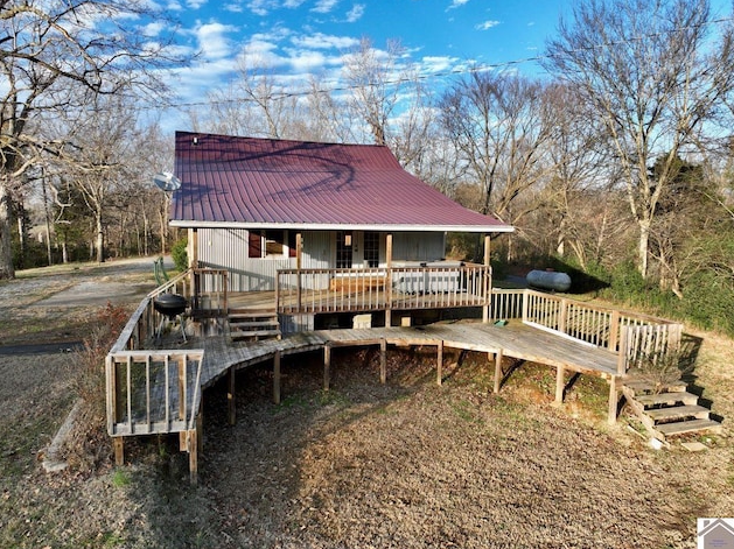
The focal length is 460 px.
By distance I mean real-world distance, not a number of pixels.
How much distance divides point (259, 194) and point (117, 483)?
26.3ft

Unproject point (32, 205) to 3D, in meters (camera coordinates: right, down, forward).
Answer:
(-30.79, -6.33, 42.12)

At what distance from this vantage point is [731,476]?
6.46 meters

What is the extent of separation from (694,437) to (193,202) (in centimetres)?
1069

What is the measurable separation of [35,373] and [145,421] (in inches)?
194

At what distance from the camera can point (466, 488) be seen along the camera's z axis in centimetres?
597

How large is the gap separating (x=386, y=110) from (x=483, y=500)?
2635 centimetres

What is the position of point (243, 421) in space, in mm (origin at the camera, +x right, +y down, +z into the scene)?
(-2118, 2517, 7833)

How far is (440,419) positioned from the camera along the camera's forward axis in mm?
8027

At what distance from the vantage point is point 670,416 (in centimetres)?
734

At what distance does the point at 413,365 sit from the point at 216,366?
4731 millimetres

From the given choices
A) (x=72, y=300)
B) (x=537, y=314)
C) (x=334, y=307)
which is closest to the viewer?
(x=334, y=307)

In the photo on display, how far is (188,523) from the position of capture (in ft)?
16.0

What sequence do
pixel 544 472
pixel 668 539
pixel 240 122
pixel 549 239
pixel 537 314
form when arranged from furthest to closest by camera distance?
1. pixel 240 122
2. pixel 549 239
3. pixel 537 314
4. pixel 544 472
5. pixel 668 539

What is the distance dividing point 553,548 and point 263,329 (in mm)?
6619

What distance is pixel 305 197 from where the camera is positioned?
11928 mm

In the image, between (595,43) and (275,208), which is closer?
(275,208)

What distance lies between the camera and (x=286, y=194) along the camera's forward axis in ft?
39.6

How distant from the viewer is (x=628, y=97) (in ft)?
53.4

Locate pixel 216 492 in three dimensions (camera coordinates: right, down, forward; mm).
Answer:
(-1849, 2681, 5621)

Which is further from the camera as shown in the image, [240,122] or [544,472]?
[240,122]

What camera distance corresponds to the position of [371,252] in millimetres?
13257
